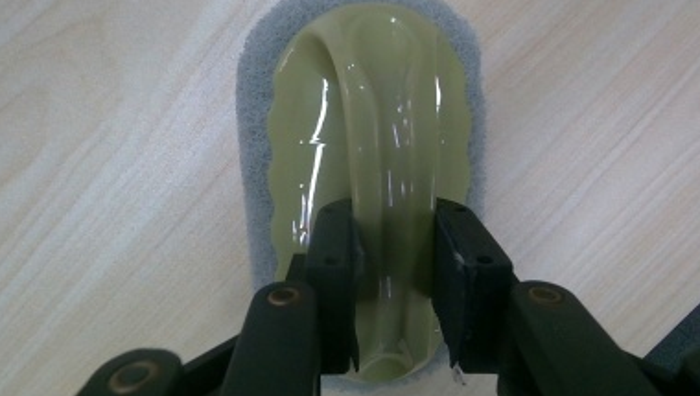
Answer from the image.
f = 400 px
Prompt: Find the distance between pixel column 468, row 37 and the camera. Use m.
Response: 0.145 meters.

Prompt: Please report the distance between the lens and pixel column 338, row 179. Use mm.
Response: 98 millimeters.

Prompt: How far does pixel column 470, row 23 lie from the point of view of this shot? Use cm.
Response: 14.5 centimeters.

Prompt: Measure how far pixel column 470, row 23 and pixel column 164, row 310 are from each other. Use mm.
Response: 156 millimeters.

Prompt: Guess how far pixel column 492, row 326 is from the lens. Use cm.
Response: 7.6 centimeters.

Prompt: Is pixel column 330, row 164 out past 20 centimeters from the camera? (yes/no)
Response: No.

